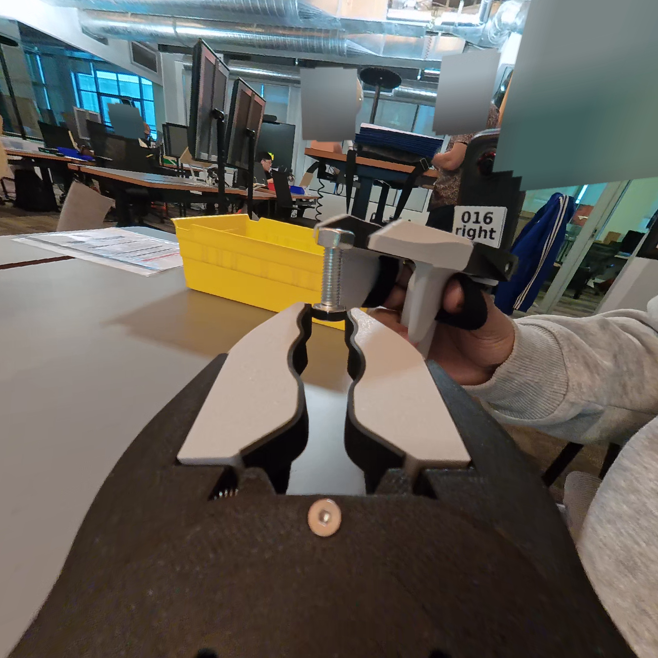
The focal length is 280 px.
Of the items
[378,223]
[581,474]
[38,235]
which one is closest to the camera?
[581,474]

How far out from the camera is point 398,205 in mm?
1563

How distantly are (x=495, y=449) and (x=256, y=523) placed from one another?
5.5 cm

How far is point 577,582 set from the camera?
46mm

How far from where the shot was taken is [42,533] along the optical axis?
0.467ft

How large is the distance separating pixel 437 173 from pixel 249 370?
5.784 ft

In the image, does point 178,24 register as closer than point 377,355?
No

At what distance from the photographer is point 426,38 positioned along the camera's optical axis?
3.67 metres

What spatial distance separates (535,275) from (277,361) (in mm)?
2163

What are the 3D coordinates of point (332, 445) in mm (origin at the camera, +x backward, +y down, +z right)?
(-223, 94, 3)

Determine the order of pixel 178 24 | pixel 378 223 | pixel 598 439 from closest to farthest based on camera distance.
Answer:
1. pixel 598 439
2. pixel 378 223
3. pixel 178 24

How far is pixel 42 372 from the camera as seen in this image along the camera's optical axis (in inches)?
9.33

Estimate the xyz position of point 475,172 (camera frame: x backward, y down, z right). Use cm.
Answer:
(-20.6, -11.7, 10.9)

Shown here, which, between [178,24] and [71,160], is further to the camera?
[178,24]

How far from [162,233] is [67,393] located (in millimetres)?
631

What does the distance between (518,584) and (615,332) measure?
32.1cm

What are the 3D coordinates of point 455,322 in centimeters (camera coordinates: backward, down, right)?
(-17.0, -0.4, 7.7)

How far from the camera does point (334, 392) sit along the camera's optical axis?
282mm

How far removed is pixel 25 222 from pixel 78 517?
4.52m

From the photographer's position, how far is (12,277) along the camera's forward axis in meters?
0.38

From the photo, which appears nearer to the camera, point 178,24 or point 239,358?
point 239,358

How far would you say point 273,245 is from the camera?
1.188 feet

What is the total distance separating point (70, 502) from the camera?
15.6 cm
